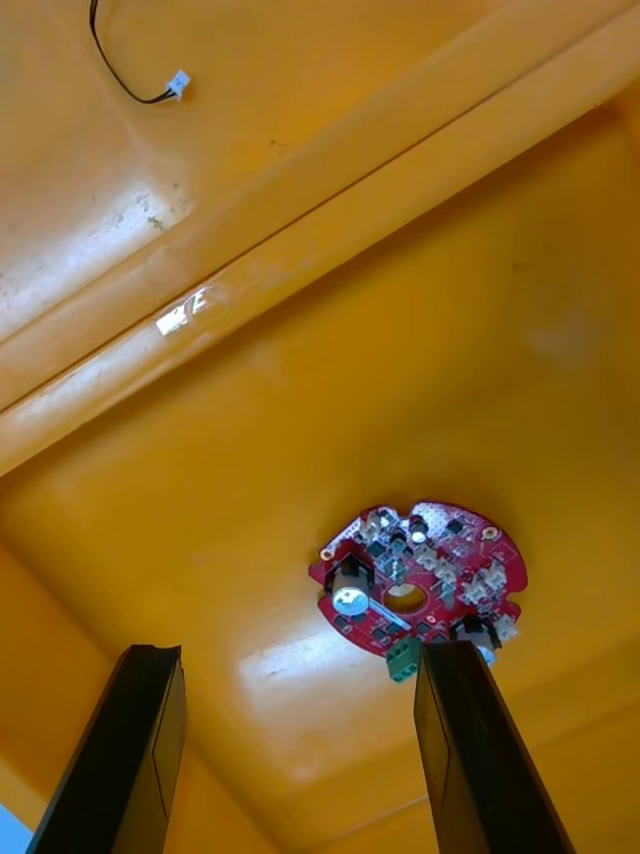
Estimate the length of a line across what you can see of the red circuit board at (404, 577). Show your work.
Physical size ≈ 8.7 cm
Endpoints: (323, 586), (524, 565)
Apparent size = sqrt((524 - 323)^2 + (586 - 565)^2) = 202 px
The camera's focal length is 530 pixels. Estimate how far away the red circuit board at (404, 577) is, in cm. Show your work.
Depth = focal length * physical size / apparent size = 530 * 8.7 / 202 = 22.8 cm
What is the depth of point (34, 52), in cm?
17.7
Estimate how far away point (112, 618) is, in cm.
24.9
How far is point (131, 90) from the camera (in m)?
0.181
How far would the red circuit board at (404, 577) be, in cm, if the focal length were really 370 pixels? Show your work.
Depth = focal length * physical size / apparent size = 370 * 8.7 / 202 = 15.9 cm
